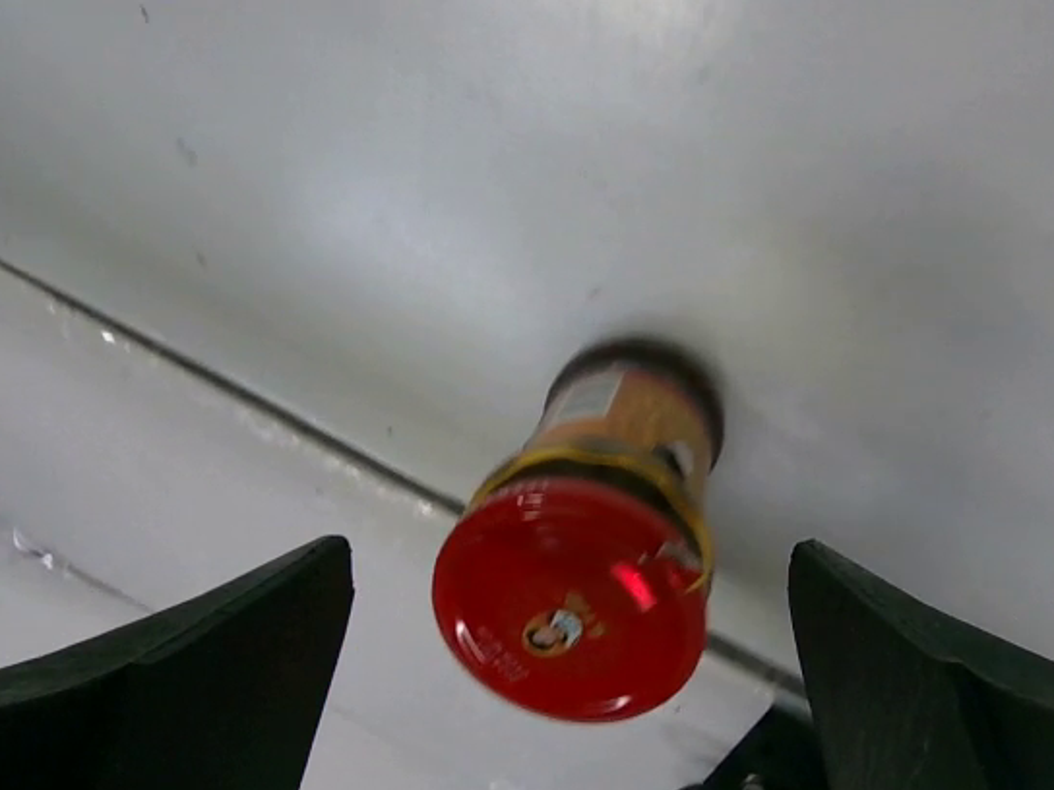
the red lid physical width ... 64 mm
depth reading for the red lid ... 172 mm
